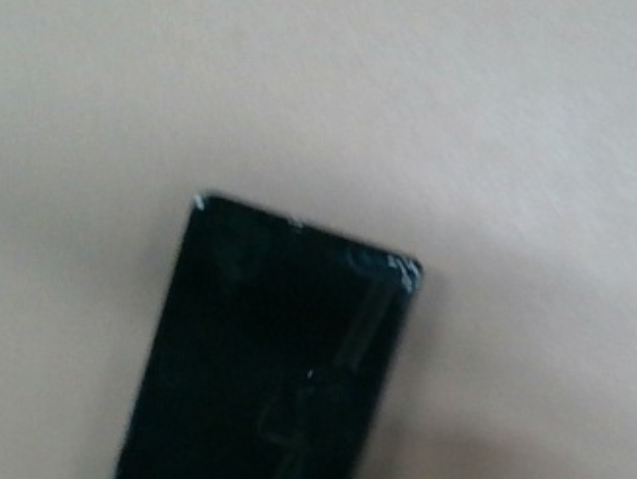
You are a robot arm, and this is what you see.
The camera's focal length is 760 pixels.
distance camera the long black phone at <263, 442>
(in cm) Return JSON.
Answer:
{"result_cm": 22.3}
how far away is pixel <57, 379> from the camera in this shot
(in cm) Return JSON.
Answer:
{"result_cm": 25.4}
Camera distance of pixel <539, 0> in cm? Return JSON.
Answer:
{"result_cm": 22.5}
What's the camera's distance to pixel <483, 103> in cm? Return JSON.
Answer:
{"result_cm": 22.8}
